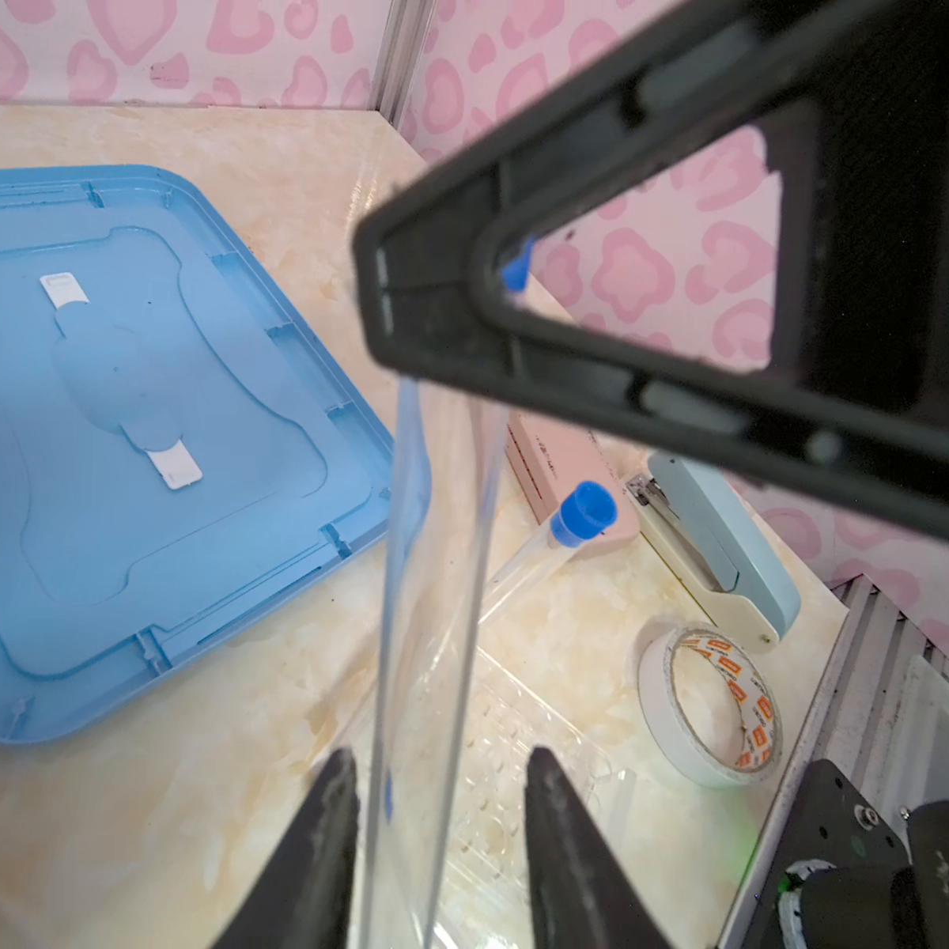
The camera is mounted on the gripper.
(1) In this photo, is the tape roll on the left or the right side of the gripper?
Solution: right
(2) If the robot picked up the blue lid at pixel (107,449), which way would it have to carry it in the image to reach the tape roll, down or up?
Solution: down
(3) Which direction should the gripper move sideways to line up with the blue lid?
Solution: left
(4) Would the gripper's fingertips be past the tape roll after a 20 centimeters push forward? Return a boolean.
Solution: true
